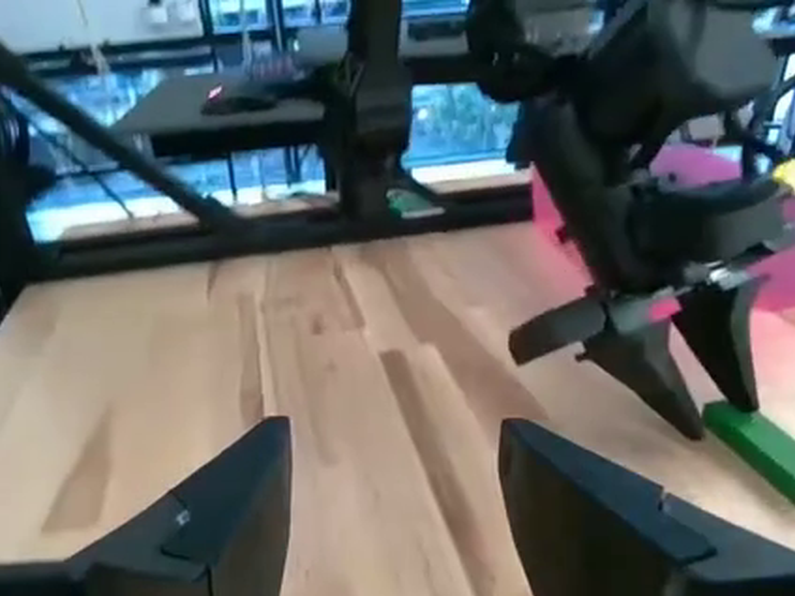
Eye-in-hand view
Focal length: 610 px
Operator: how far the block near (773,456) from gripper fingers
In millimetres, please. Tell me briefly.
Robot: About 303 mm straight-line.
